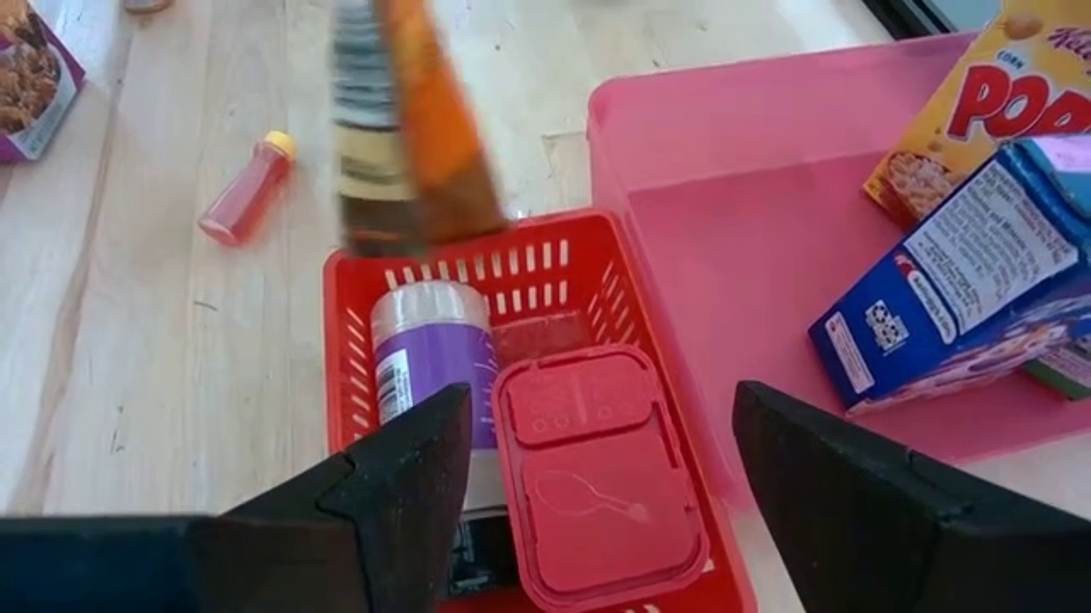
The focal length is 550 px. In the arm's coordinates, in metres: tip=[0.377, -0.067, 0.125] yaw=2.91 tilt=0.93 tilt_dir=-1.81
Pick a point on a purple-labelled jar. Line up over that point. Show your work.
Purple-labelled jar: at (427, 356)
Spot straight below the gripper: (586, 463)
Offset right in the image: about -0.052 m
Offset up in the image: about 0.048 m
Image right, in the arm's axes = (cos(yaw), sin(yaw)) = (cos(2.91), sin(2.91)) = (-0.973, 0.230)
Image up, in the arm's axes = (-sin(yaw), cos(yaw)) = (-0.230, -0.973)
Move = offset right * image right + offset up * image up = -0.052 * (-0.973, 0.230) + 0.048 * (-0.230, -0.973) = (0.040, -0.059) m
New position = tip + move = (0.377, -0.067) + (0.040, -0.059) = (0.417, -0.126) m
Length of the move = sqrt(0.040^2 + (-0.059)^2) = 0.071 m
Lined up before the move (within 0.02 m)? 0.071 >= 0.02, so no
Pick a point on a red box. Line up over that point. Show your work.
Red box: at (587, 460)
Spot straight below the gripper: (586, 463)
Offset right in the image: about 0.001 m
Offset up in the image: about 0.001 m
Image right, in the arm's axes = (cos(yaw), sin(yaw)) = (cos(2.91), sin(2.91)) = (-0.973, 0.230)
Image up, in the arm's axes = (-sin(yaw), cos(yaw)) = (-0.230, -0.973)
Move = offset right * image right + offset up * image up = 0.001 * (-0.973, 0.230) + 0.001 * (-0.230, -0.973) = (-0.001, -0.001) m
New position = tip + move = (0.377, -0.067) + (-0.001, -0.001) = (0.376, -0.068) m
Length of the move = sqrt((-0.001)^2 + (-0.001)^2) = 0.001 m
Lined up before the move (within 0.02 m)? 0.001 < 0.02, so yes
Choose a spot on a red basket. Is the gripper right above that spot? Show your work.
Red basket: at (369, 307)
Spot straight below the gripper: (586, 463)
Offset right in the image: about -0.079 m
Offset up in the image: about 0.074 m
Image right, in the arm's axes = (cos(yaw), sin(yaw)) = (cos(2.91), sin(2.91)) = (-0.973, 0.230)
Image up, in the arm's axes = (-sin(yaw), cos(yaw)) = (-0.230, -0.973)
Move = offset right * image right + offset up * image up = -0.079 * (-0.973, 0.230) + 0.074 * (-0.230, -0.973) = (0.060, -0.090) m
New position = tip + move = (0.377, -0.067) + (0.060, -0.090) = (0.437, -0.157) m
Length of the move = sqrt(0.060^2 + (-0.090)^2) = 0.108 m
Lined up (within 0.02 m)? 0.108 >= 0.02, so no
